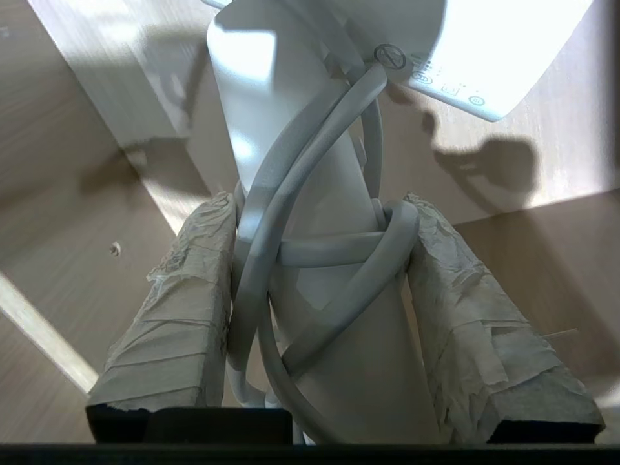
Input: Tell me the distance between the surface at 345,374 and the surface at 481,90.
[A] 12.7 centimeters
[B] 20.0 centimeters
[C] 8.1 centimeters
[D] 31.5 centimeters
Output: C
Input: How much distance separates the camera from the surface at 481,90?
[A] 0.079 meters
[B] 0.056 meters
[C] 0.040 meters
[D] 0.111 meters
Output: D
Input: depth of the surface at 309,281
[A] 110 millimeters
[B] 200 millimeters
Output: A
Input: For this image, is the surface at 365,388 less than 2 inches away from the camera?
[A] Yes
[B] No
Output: B
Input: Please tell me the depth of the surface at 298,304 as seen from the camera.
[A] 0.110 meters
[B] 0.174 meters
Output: A
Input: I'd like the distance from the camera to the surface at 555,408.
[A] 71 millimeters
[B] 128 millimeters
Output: A
